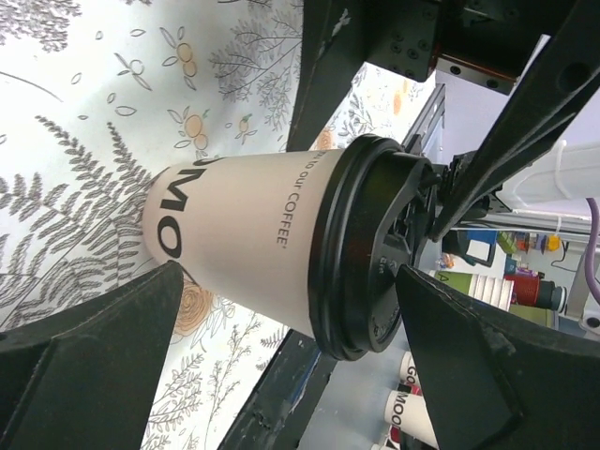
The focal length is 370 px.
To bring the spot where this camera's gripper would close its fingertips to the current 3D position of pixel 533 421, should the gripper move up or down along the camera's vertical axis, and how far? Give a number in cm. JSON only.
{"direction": "down", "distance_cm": 1.8}

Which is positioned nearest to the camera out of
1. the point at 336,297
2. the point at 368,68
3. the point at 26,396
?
the point at 26,396

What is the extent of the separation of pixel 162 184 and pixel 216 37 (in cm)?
9.2

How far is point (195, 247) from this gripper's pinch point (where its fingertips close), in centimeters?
4.1

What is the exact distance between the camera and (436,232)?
167 millimetres

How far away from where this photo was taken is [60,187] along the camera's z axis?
0.475 ft

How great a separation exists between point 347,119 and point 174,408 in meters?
0.29

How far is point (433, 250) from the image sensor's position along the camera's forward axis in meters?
0.91

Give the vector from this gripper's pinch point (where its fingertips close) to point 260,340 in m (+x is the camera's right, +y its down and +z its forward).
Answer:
(-0.024, 0.069, 0.136)

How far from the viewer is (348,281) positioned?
0.12 meters

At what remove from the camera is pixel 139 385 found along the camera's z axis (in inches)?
4.30

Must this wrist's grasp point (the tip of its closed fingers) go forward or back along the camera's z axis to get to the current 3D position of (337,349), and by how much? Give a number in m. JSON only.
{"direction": "back", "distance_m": 0.020}

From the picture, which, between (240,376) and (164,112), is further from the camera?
(240,376)

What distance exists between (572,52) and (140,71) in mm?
170

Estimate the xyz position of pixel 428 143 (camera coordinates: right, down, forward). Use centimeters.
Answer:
(25.6, -15.9, 68.9)

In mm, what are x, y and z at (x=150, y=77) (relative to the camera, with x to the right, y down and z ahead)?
(-67, -72, 173)

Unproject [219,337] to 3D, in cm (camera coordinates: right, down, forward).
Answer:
(-4.8, 7.3, 24.3)

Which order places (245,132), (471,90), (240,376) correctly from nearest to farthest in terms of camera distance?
(245,132) → (240,376) → (471,90)

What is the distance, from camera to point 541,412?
0.07 metres

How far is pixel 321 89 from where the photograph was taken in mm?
187

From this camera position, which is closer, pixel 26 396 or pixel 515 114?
pixel 26 396

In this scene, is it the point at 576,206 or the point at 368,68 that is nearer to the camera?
the point at 368,68

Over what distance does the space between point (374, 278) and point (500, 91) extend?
0.14 metres

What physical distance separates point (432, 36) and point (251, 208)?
12.5 cm

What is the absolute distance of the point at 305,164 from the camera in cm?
13.4

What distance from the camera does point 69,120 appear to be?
145 mm
